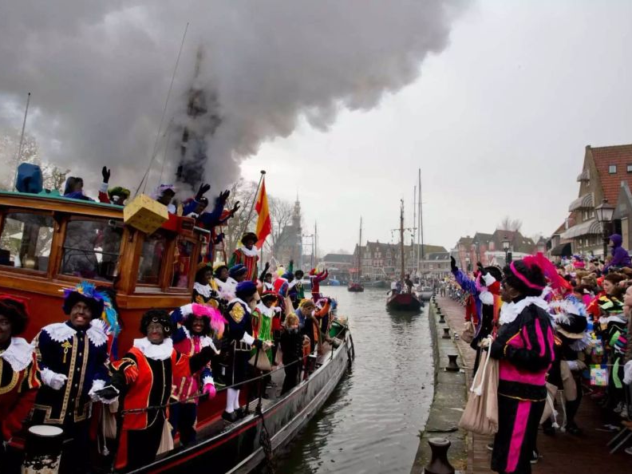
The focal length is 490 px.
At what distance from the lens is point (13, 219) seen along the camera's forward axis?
5.32m

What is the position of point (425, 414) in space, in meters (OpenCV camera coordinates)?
(2.43, 3.94, 11.00)

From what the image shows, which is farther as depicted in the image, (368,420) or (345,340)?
(345,340)

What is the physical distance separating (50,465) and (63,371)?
0.75 m

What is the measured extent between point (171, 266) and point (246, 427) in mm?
2179

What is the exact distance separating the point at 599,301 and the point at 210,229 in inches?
223

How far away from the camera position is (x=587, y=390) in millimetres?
8911

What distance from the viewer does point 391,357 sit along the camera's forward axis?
61.1 ft

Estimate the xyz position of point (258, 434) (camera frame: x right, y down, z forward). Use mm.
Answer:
(-765, 2605, 6478)

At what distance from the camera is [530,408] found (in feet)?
13.3

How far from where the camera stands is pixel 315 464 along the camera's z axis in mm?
7994

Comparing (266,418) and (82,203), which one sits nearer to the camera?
(82,203)

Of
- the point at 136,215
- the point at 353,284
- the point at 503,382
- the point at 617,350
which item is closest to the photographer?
the point at 503,382

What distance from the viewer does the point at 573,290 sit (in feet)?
22.9

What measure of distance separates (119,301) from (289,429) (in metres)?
4.42

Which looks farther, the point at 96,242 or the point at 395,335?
the point at 395,335

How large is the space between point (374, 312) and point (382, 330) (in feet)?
41.9

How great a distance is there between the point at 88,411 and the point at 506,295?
3.73m

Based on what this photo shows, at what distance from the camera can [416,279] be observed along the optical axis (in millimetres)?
70274

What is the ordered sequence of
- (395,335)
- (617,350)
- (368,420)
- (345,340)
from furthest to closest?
(395,335) → (345,340) → (368,420) → (617,350)

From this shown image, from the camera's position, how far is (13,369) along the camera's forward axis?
3.43 metres

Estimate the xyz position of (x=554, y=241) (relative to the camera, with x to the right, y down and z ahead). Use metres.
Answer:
(19.64, 0.37, 41.19)

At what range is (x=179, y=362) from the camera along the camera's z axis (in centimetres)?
475
